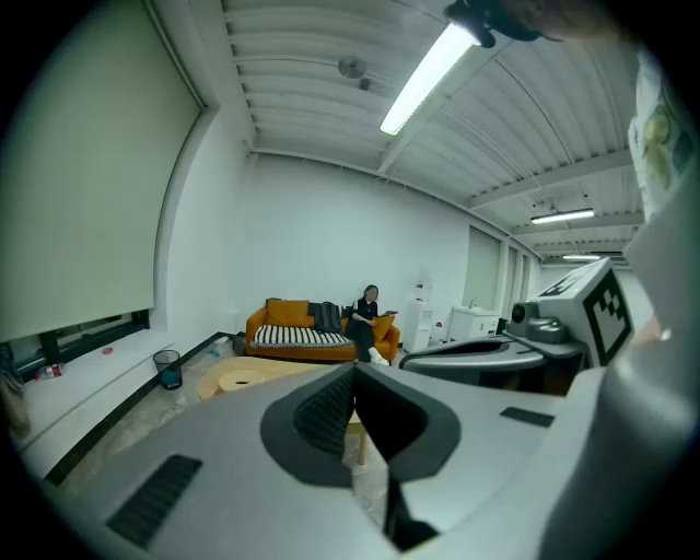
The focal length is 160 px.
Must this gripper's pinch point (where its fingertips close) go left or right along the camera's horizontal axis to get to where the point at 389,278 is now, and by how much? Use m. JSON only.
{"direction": "right", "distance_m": 0.584}

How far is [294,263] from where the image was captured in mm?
2126

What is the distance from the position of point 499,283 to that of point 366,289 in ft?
11.281

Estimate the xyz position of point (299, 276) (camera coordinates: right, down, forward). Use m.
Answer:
(-0.684, -0.064, 2.146)

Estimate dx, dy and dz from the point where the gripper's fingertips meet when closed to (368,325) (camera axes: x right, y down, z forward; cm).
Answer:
(17.3, 40.3, 153.9)

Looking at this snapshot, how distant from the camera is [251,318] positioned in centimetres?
147.7

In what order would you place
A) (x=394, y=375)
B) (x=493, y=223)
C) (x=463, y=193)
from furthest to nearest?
(x=493, y=223) > (x=463, y=193) > (x=394, y=375)

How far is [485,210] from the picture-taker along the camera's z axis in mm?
2598

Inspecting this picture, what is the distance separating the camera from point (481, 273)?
3023 mm

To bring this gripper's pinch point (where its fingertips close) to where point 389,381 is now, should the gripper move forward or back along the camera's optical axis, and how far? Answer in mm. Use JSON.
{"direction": "back", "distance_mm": 29}

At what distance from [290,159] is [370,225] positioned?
156.9cm

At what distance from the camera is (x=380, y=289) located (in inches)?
94.28

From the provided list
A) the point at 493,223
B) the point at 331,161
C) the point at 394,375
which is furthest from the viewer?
the point at 493,223

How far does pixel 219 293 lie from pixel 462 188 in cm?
404.5

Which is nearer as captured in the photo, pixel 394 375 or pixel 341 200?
pixel 394 375

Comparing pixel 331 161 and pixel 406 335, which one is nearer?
pixel 331 161

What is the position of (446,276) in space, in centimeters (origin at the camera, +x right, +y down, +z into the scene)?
(169.8, -8.5, 266.2)

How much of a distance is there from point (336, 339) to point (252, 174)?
2.507 metres

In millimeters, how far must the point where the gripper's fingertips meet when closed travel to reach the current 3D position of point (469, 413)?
77

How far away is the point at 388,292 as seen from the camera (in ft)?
7.957

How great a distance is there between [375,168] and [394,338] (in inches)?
92.80

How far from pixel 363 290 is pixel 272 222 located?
1573mm

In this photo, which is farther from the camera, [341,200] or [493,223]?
[493,223]

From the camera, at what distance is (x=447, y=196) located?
244.5cm

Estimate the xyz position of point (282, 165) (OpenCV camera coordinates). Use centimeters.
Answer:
(-98.3, -168.1, 201.2)

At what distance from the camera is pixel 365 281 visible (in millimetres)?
2344

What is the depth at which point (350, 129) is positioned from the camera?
158.8 cm
